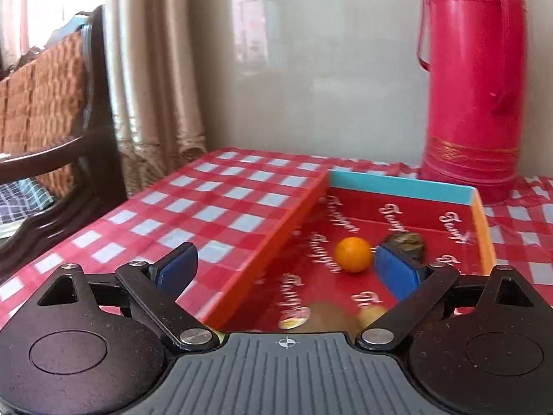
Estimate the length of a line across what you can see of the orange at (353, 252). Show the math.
True size ~ 3.1 cm
Endpoints: (353, 236), (353, 272)
Apparent size = 272 - 236 = 36 px
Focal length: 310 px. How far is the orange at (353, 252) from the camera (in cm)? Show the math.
Depth = focal length * true size / apparent size = 310 * 3.1 / 36 = 26.7 cm
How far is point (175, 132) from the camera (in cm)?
63.3
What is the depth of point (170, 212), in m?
0.384
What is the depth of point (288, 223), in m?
0.255
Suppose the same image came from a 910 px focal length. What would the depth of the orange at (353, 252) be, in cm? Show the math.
Depth = focal length * true size / apparent size = 910 * 3.1 / 36 = 78.4 cm
